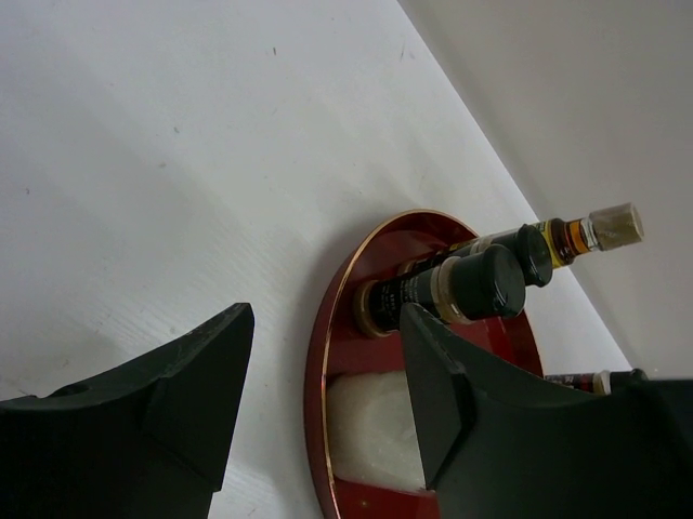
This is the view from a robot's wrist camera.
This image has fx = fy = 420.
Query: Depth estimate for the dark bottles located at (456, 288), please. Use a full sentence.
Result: The scene depth at the dark bottles located at (456, 288) is 23.1 centimetres.
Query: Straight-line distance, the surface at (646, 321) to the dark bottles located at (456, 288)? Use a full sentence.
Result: From the surface at (646, 321) to the dark bottles located at (456, 288) it is 64.3 centimetres.
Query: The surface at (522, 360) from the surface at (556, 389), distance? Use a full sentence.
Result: Going straight from the surface at (522, 360) to the surface at (556, 389) covers 40.2 centimetres.
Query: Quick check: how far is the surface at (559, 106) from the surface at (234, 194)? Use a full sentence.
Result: The distance from the surface at (559, 106) to the surface at (234, 194) is 42.9 centimetres.
